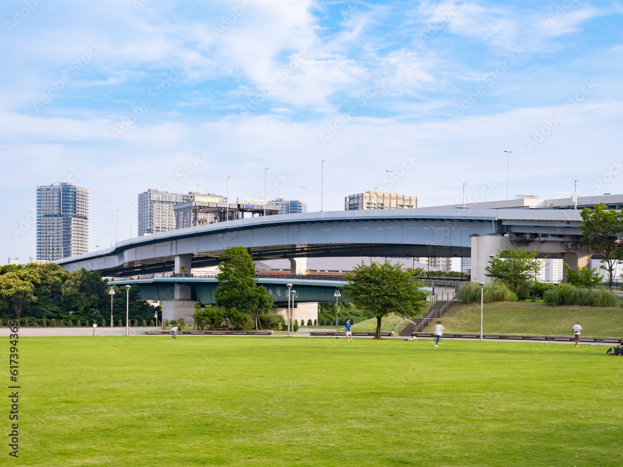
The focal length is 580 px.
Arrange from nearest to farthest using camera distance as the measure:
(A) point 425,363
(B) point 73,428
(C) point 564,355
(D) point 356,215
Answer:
1. (B) point 73,428
2. (A) point 425,363
3. (C) point 564,355
4. (D) point 356,215

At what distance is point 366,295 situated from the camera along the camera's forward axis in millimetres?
42188

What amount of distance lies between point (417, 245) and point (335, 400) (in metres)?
57.6

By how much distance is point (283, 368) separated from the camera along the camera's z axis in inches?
768

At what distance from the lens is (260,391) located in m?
14.1

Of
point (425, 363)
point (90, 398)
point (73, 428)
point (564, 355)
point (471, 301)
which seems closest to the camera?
point (73, 428)

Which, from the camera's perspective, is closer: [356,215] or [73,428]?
[73,428]

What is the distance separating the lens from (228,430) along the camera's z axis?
10102 millimetres

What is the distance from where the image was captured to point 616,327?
42906mm

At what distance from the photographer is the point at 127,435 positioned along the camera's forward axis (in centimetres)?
966

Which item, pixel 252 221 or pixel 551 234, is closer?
pixel 551 234

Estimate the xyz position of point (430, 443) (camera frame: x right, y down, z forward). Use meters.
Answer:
(1.93, 3.39, 9.34)

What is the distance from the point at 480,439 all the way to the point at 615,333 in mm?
37755

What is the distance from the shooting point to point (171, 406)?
39.8 feet

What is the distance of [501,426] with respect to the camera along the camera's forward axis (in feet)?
34.6

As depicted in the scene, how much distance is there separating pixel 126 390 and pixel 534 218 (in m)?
50.7

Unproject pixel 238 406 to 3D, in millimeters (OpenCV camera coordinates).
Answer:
(-1530, 3657, 12164)

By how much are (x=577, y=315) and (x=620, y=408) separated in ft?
123

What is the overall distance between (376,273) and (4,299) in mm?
58595

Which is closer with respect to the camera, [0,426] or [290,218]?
[0,426]

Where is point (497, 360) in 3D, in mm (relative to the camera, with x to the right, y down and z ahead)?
(7451, 5080, 23125)

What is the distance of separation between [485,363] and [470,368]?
8.12 ft

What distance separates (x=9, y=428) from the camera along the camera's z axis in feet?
32.8
